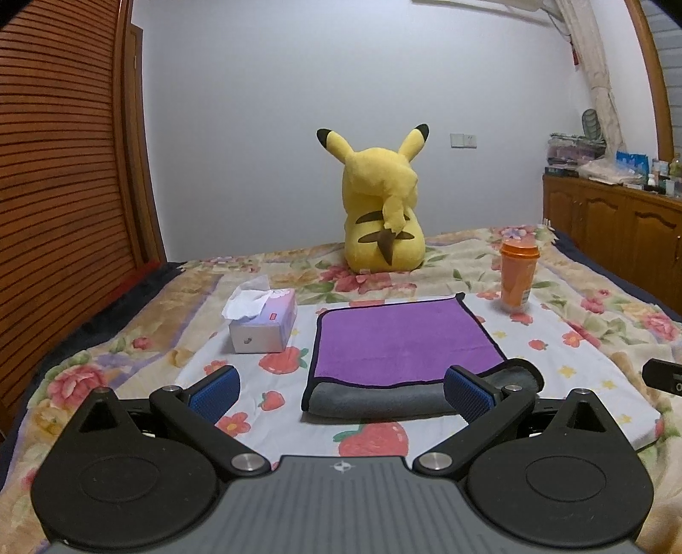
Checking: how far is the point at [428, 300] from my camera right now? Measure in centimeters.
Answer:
64.5
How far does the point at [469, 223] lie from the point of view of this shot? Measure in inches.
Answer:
72.9
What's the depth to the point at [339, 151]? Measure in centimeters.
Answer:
90.6
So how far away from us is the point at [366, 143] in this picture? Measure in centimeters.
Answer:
166.9
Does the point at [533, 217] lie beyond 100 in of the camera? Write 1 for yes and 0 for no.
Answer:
0
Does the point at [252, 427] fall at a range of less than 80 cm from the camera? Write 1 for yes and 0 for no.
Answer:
1
